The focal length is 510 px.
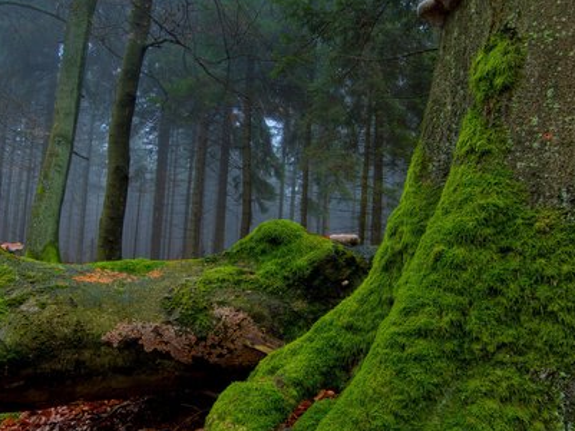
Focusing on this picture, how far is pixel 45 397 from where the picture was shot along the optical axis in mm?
3228

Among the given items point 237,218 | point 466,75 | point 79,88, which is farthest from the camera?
point 237,218

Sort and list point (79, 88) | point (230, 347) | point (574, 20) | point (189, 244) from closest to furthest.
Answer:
point (574, 20), point (230, 347), point (79, 88), point (189, 244)

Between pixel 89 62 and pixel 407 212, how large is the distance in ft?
87.0

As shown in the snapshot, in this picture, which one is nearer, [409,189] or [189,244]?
[409,189]

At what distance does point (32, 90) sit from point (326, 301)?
87.2ft

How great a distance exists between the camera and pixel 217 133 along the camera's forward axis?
2356cm

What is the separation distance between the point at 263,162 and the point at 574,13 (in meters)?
18.2

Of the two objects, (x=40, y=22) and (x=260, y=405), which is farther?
(x=40, y=22)

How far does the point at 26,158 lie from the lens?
1201 inches

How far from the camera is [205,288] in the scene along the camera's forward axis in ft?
13.1

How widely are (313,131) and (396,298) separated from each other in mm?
18555

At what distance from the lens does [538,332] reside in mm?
2151

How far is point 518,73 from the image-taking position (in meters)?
2.68

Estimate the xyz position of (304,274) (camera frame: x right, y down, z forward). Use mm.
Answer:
(128, 507, 4276)

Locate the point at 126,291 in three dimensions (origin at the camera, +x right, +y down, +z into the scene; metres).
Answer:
(-1.25, 0.59, 3.77)

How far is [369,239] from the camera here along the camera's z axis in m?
15.7

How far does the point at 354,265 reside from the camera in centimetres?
452

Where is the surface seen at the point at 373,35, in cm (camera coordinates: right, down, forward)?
(209, -450, 1360)

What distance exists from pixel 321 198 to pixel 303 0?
1001 cm

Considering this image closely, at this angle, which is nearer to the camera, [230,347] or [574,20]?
[574,20]

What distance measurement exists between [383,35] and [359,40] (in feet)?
14.9

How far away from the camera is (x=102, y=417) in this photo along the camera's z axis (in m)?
4.36
